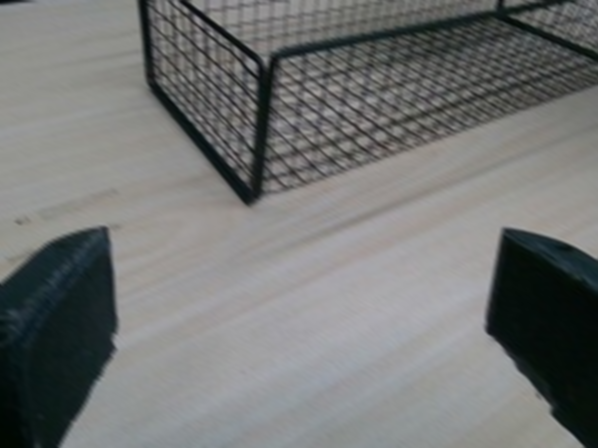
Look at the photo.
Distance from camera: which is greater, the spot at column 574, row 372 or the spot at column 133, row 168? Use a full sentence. Comparing the spot at column 133, row 168 and the spot at column 574, row 372, the more distant object is the spot at column 133, row 168.
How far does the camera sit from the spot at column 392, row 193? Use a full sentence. Relative to the camera, the spot at column 392, row 193 sits at a depth of 0.275 meters.
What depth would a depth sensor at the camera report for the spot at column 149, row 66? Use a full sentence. The depth of the spot at column 149, row 66 is 0.333 meters.
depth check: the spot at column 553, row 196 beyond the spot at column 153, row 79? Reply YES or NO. NO.
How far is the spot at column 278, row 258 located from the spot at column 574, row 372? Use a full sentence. The direct distance between the spot at column 278, row 258 and the spot at column 574, row 372 works out to 0.159 meters.
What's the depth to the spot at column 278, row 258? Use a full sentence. Judging by eye, the spot at column 278, row 258 is 0.231 meters from the camera.
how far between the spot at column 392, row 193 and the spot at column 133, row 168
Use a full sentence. The spot at column 392, row 193 and the spot at column 133, row 168 sit about 0.147 meters from each other.
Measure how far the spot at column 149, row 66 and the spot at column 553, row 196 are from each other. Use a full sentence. The distance of the spot at column 149, row 66 from the spot at column 553, row 196 is about 0.271 meters.
